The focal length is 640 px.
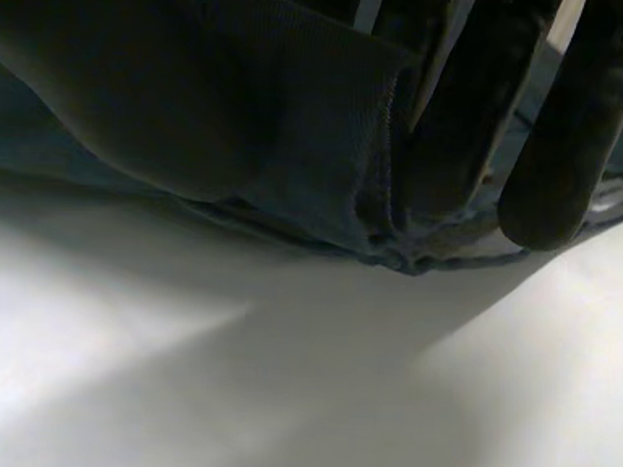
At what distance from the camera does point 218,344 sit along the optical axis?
0.168m

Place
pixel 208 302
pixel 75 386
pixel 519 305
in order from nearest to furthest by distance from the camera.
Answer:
pixel 75 386 < pixel 208 302 < pixel 519 305

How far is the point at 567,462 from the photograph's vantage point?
175 millimetres

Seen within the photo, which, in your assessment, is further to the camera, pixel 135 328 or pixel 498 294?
pixel 498 294

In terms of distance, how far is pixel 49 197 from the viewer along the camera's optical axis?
0.194 metres

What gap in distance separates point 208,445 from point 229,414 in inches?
0.41

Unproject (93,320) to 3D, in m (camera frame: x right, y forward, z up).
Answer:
(-0.054, 0.160, -0.021)

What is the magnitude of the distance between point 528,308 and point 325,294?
84mm

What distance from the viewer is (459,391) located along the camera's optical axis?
0.185 m

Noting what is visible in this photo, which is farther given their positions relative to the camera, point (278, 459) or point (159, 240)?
point (159, 240)

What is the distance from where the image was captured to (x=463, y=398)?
0.183 m

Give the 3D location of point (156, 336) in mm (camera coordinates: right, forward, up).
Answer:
(-39, 163, -26)

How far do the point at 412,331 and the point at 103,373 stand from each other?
95 mm

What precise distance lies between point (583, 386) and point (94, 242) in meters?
0.160

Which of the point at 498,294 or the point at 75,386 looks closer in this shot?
the point at 75,386

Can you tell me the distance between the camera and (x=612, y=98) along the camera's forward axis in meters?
0.110

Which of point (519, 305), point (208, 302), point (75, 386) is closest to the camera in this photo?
point (75, 386)

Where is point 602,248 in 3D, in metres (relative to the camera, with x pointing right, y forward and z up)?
(0.141, 0.302, -0.007)

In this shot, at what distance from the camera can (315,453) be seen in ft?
0.493

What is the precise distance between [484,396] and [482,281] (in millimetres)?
61

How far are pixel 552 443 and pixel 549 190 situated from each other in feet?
0.323

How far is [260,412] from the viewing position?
0.155m

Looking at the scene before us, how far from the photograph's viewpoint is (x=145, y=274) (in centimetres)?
18.0
